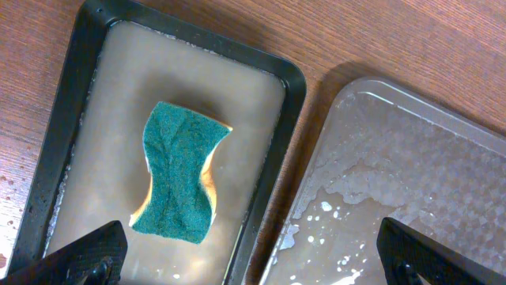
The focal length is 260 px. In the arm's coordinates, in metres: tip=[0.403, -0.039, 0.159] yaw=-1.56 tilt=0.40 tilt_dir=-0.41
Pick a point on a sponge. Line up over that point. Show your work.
Sponge: pixel (183, 134)
Where the gripper would land: (224, 162)
Gap right in the image: about -0.037 m
Gap up in the image: about 0.028 m
Image right, in the arm's axes = (cos(yaw), sin(yaw)) = (cos(-1.56), sin(-1.56)) = (0.011, -1.000)
Image up, in the arm's axes = (-sin(yaw), cos(yaw)) = (1.000, 0.011)
Move = gap right * image right + gap up * image up = -0.037 * (0.011, -1.000) + 0.028 * (1.000, 0.011) = (0.028, 0.037) m
Goal = tip + move = (0.403, -0.039) + (0.028, 0.037) = (0.431, -0.002) m
Length of the move = sqrt(0.028^2 + 0.037^2) = 0.046 m
Already lined up (within 0.02 m)? 0.046 >= 0.02, so no
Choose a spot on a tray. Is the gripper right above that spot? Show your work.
Tray: pixel (104, 16)
Where the gripper would land: (224, 162)
Gap right in the image: about -0.100 m
Gap up in the image: about 0.126 m
Image right, in the arm's axes = (cos(yaw), sin(yaw)) = (cos(-1.56), sin(-1.56)) = (0.011, -1.000)
Image up, in the arm's axes = (-sin(yaw), cos(yaw)) = (1.000, 0.011)
Move = gap right * image right + gap up * image up = -0.100 * (0.011, -1.000) + 0.126 * (1.000, 0.011) = (0.125, 0.101) m
Goal = tip + move = (0.403, -0.039) + (0.125, 0.101) = (0.528, 0.062) m
Length of the move = sqrt(0.125^2 + 0.101^2) = 0.161 m
Lined up (within 0.02 m)? 0.161 >= 0.02, so no
